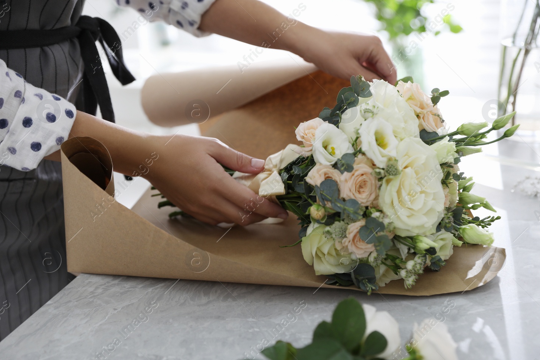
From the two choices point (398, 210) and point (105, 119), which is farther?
point (105, 119)

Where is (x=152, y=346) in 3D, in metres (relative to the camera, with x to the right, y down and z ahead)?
(-0.12, 0.18, 0.46)

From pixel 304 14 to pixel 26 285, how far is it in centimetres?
182

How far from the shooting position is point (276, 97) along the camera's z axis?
0.91 m

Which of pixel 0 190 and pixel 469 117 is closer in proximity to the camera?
pixel 0 190

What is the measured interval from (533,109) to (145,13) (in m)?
0.82

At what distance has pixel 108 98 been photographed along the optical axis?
0.80 metres

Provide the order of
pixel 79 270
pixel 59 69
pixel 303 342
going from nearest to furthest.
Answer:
pixel 303 342 → pixel 79 270 → pixel 59 69

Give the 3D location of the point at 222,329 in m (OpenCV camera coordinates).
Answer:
(-0.05, 0.17, 0.48)

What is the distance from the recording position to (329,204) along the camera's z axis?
0.50 metres

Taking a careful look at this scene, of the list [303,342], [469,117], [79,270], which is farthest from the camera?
[469,117]

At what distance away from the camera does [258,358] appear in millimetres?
441

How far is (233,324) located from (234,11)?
0.59m

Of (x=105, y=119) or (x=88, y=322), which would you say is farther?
(x=105, y=119)

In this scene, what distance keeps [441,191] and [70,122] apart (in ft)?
1.58

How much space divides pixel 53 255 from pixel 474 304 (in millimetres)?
660

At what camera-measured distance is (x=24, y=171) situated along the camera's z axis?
63 cm

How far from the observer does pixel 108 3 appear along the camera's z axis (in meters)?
2.43

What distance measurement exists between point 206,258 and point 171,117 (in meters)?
0.52

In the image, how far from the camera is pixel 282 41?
0.82m

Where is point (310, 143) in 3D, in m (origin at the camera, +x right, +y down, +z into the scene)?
(0.05, -0.05, 0.54)

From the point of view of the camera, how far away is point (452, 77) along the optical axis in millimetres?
1929

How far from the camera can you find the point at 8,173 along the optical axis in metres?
0.67
